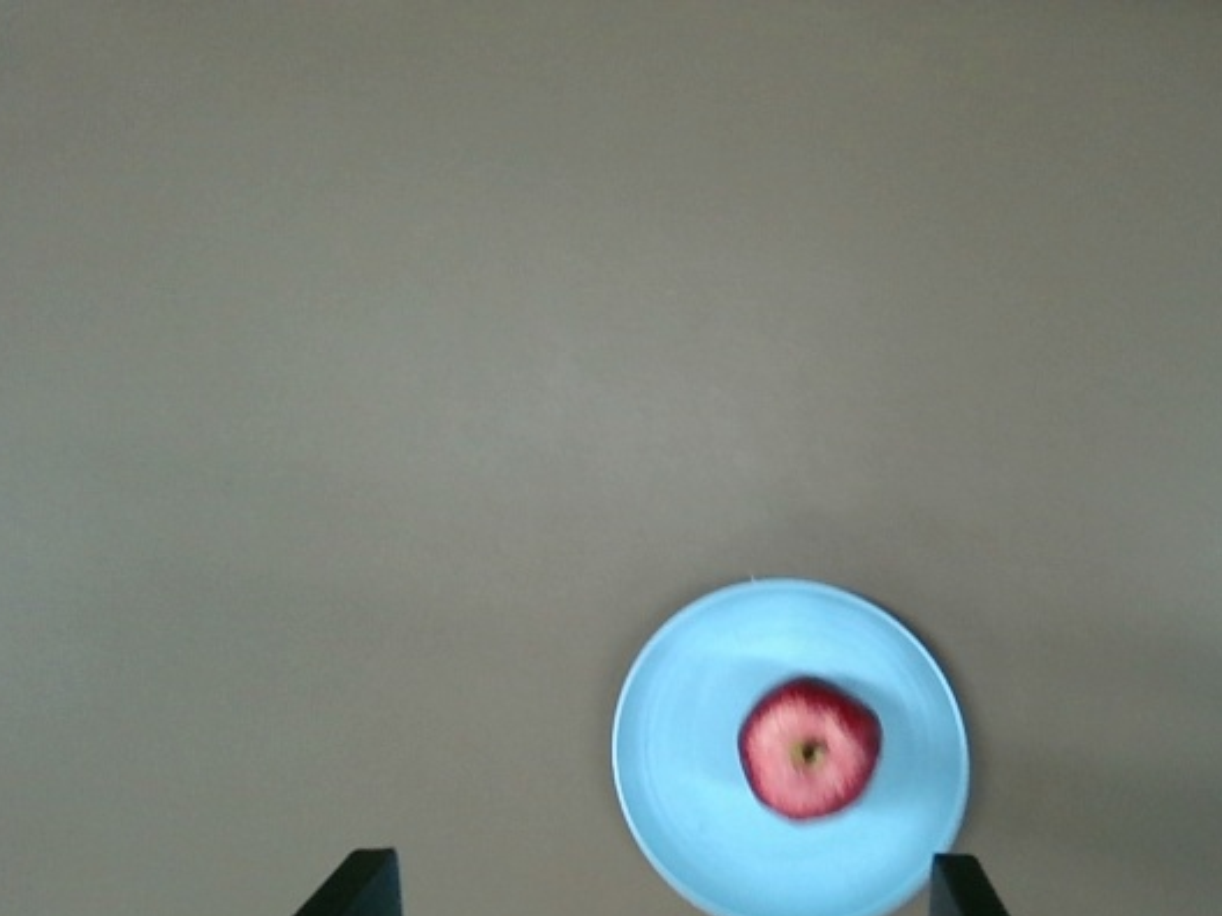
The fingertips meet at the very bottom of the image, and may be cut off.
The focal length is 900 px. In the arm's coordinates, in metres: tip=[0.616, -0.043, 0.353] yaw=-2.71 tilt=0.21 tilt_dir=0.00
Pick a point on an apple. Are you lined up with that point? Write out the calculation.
Apple: at (810, 740)
Where the gripper would land: (812, 688)
Error right in the picture: about -0.001 m
Error up in the picture: about -0.025 m
Picture right, in the arm's axes = (cos(yaw), sin(yaw)) = (cos(-2.71), sin(-2.71)) = (-0.908, -0.418)
Picture up, in the arm's axes = (-sin(yaw), cos(yaw)) = (0.418, -0.908)
Move = error right * picture right + error up * picture up = -0.001 * (-0.908, -0.418) + (-0.025) * (0.418, -0.908) = (-0.010, 0.023) m
New position = tip + move = (0.616, -0.043) + (-0.010, 0.023) = (0.606, -0.020) m
Length of the move = sqrt((-0.010)^2 + 0.023^2) = 0.025 m
Lined up (within 0.02 m)? 0.025 >= 0.02, so no
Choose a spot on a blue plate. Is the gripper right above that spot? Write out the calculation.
Blue plate: at (773, 875)
Where the gripper would land: (812, 688)
Error right in the picture: about -0.030 m
Error up in the picture: about -0.118 m
Picture right, in the arm's axes = (cos(yaw), sin(yaw)) = (cos(-2.71), sin(-2.71)) = (-0.908, -0.418)
Picture up, in the arm's axes = (-sin(yaw), cos(yaw)) = (0.418, -0.908)
Move = error right * picture right + error up * picture up = -0.030 * (-0.908, -0.418) + (-0.118) * (0.418, -0.908) = (-0.022, 0.120) m
New position = tip + move = (0.616, -0.043) + (-0.022, 0.120) = (0.594, 0.077) m
Length of the move = sqrt((-0.022)^2 + 0.120^2) = 0.122 m
Lined up (within 0.02 m)? 0.122 >= 0.02, so no
